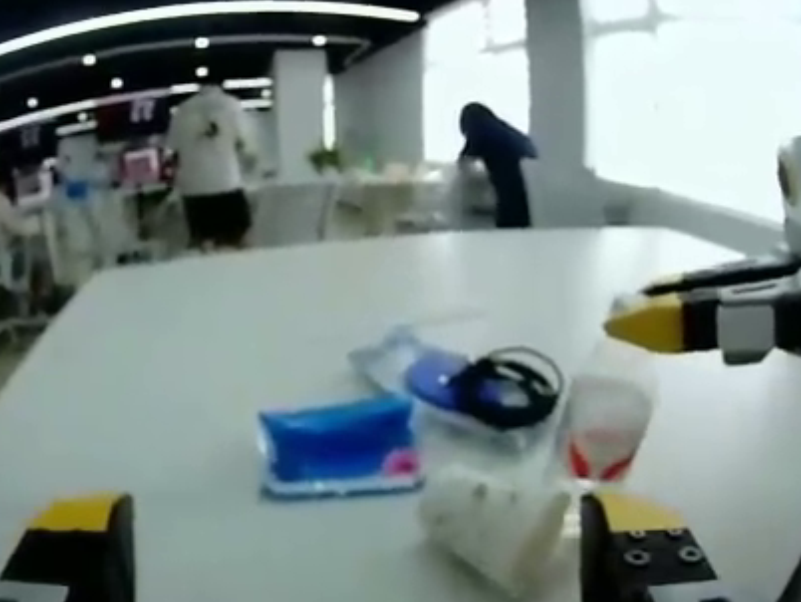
[request] Which is the shorter object by length in real life, the paper cup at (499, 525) or the blue packet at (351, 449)? Answer in JSON.
[reply] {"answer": "paper cup"}
[request] If the paper cup stays put, which way does the blue packet go to reach it, right or left? Answer in JSON.
[reply] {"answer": "right"}
[request] Moving the blue packet so it sits at the paper cup: farther from the camera, or closer to the camera? Answer in JSON.
[reply] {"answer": "closer"}
